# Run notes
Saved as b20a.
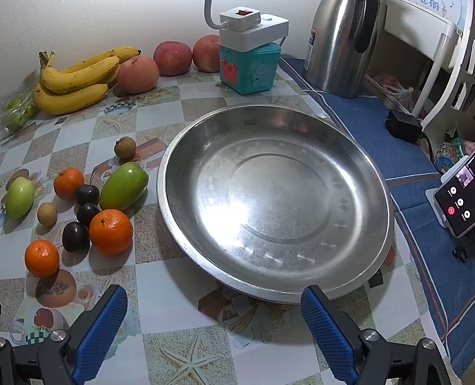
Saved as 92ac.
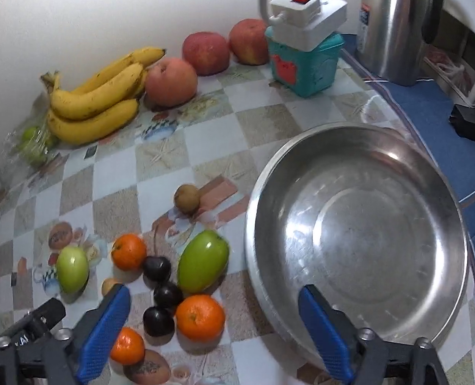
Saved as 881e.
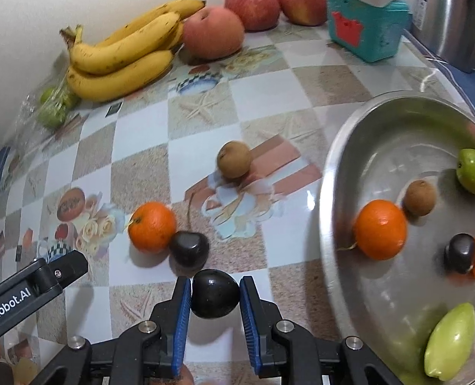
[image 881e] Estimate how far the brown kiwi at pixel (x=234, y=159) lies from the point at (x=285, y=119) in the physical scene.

It comes to 6.5 cm.

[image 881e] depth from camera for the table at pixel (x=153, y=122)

21.7 cm from the camera.

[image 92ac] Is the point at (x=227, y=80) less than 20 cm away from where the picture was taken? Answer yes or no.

no

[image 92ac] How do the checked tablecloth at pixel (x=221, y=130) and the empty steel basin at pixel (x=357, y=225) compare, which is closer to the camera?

The empty steel basin is closer to the camera.

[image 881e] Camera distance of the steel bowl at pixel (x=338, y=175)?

13.0 cm or so.

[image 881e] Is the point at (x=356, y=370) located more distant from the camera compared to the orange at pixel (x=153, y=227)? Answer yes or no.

no

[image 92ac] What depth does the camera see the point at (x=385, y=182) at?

Looks like 21.9 cm.

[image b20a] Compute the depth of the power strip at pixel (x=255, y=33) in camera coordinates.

26.6 cm.

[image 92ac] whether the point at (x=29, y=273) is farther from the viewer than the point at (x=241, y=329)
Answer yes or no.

yes

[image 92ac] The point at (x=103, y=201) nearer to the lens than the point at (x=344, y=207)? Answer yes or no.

no

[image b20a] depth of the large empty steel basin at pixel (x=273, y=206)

I'd say 23.1 cm.

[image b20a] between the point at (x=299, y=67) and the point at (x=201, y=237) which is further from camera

The point at (x=299, y=67) lies farther out.

